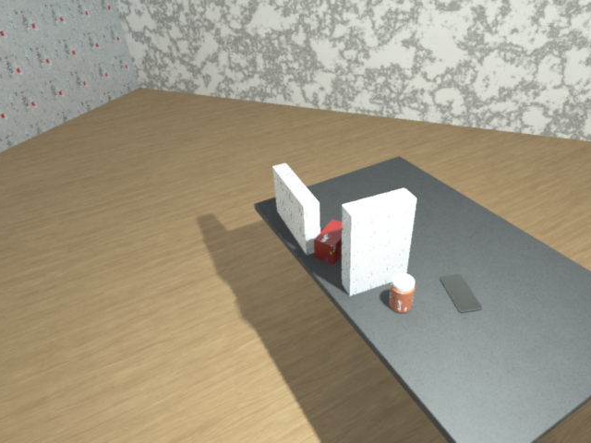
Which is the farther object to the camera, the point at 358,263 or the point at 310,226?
the point at 310,226

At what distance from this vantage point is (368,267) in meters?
1.197

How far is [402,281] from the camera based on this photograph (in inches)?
44.54

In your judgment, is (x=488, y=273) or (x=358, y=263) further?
(x=488, y=273)

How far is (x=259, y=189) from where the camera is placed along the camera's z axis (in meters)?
2.917

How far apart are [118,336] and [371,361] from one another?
1156mm

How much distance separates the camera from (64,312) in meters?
2.094

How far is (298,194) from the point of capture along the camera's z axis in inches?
52.89

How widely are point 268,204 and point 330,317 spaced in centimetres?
65.5

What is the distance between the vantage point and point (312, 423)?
61.07 inches

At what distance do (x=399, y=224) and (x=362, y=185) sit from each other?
24.06 inches

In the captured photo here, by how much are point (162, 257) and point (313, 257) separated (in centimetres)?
128.9

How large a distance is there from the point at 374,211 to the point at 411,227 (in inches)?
6.13

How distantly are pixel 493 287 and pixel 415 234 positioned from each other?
322mm

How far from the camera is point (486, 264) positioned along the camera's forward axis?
1309mm

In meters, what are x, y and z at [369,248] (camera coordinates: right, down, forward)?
(0.210, 0.076, 1.156)

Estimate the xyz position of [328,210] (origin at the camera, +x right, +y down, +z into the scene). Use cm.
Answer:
(12.9, -4.1, 160.3)

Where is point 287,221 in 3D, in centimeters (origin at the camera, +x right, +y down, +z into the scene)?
(-2.6, -0.2, 151.3)

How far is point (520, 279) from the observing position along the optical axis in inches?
49.10

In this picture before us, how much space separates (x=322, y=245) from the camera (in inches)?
52.51
